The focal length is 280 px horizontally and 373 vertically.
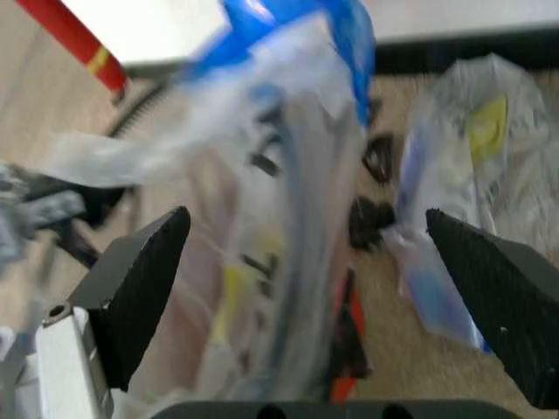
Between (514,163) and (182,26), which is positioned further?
(182,26)

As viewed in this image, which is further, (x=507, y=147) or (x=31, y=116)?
(x=31, y=116)

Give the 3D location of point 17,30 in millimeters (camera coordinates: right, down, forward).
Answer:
(-1387, -728, 1486)

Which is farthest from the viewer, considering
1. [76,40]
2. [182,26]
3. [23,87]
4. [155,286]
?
[23,87]

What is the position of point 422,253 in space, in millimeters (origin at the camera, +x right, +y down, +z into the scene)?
(149, 32, 292)

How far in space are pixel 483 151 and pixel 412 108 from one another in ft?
0.490

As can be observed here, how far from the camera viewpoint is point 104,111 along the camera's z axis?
0.902 meters

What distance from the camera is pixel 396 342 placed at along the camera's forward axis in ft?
1.081

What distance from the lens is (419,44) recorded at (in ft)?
1.268

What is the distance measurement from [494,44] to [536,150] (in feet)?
0.373

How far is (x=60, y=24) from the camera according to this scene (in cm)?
76.0

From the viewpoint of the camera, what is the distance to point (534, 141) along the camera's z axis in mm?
295

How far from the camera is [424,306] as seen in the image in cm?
30.7

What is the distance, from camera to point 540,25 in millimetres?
310

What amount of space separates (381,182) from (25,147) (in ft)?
4.561

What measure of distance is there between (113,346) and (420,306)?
316 millimetres

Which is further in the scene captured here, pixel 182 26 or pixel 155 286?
pixel 182 26

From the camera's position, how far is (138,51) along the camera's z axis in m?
0.755

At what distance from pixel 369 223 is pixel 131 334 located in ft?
1.112

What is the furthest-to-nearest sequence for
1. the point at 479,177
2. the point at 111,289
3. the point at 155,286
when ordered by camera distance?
the point at 479,177 → the point at 155,286 → the point at 111,289

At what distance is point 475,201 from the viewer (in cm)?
26.5

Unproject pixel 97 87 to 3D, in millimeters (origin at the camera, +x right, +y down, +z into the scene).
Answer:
(-638, -331, 988)

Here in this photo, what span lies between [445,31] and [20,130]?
5.220ft
